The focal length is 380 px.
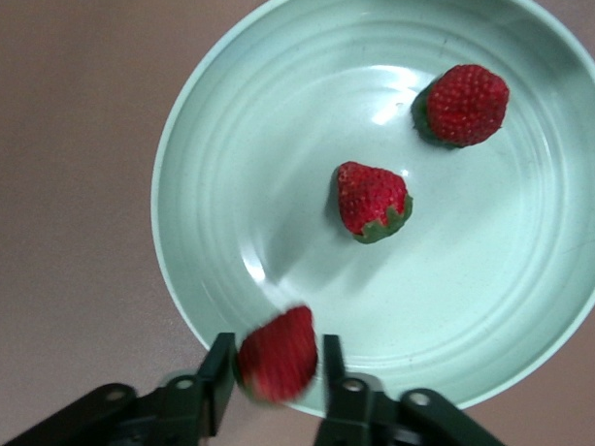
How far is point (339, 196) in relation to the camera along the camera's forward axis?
16.6 centimetres

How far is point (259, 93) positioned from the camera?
6.42 inches

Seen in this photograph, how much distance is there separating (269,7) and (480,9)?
0.259 feet

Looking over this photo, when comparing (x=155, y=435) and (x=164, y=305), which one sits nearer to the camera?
(x=155, y=435)

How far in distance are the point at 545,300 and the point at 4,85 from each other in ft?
0.90

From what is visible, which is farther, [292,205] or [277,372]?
[292,205]

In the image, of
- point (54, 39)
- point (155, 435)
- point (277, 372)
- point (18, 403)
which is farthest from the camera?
point (18, 403)

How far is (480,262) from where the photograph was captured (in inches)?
7.14

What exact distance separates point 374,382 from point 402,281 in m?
0.06

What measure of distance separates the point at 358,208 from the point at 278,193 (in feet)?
0.14

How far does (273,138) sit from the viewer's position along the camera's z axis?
17.2cm

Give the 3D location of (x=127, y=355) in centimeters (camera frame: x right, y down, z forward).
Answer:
(-9.8, 7.6, 21.5)

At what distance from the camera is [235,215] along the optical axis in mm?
182

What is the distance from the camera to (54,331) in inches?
8.43

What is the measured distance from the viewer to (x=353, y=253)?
186 mm

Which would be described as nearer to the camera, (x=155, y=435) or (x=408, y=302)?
(x=155, y=435)

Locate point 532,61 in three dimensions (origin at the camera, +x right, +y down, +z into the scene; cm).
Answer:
(9.3, -6.4, 14.7)

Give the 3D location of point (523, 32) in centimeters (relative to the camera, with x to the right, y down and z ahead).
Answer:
(8.6, -7.2, 14.1)

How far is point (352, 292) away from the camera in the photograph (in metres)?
0.19

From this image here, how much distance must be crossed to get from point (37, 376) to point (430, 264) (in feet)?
0.77

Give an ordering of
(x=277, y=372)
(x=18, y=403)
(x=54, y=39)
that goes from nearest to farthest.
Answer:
(x=277, y=372) → (x=54, y=39) → (x=18, y=403)

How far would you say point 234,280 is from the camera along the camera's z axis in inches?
7.43

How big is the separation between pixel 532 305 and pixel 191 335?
0.18 m
